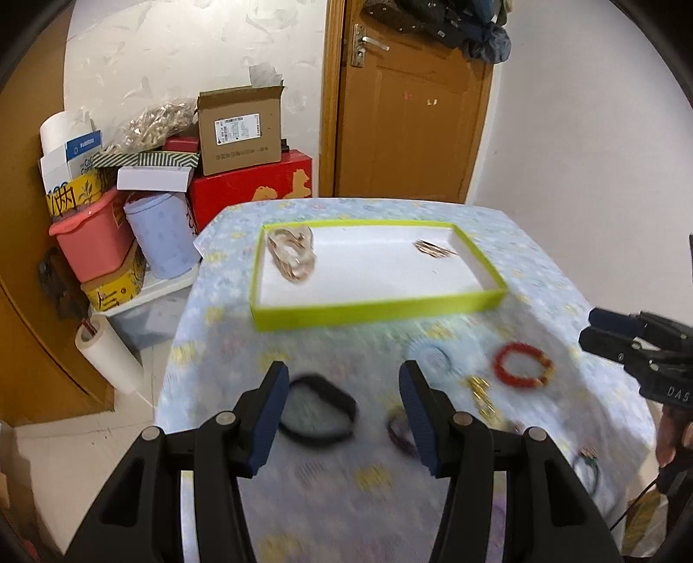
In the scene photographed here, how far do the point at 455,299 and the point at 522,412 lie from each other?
13.3 centimetres

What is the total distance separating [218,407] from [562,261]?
4.738 ft

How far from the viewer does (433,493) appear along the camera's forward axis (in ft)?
0.47

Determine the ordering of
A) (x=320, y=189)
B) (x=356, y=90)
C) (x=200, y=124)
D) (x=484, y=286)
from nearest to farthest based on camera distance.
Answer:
(x=484, y=286)
(x=200, y=124)
(x=356, y=90)
(x=320, y=189)

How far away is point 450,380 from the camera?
21.5cm

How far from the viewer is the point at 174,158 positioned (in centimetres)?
51.6

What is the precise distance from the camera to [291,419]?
18.4 centimetres

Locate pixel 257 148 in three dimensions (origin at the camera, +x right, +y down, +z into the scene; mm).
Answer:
(-249, -438, 666)

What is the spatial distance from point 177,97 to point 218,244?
2.234ft

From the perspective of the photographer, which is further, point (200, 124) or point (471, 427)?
point (200, 124)

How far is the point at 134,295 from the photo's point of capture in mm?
601

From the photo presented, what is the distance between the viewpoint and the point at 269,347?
0.23 metres

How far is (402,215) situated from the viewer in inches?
17.30

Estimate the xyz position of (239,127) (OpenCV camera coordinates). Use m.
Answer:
(-0.290, -0.478, 0.595)

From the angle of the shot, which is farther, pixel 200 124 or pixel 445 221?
pixel 200 124

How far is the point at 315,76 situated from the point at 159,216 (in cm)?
69.2

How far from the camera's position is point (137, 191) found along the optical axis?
0.54m
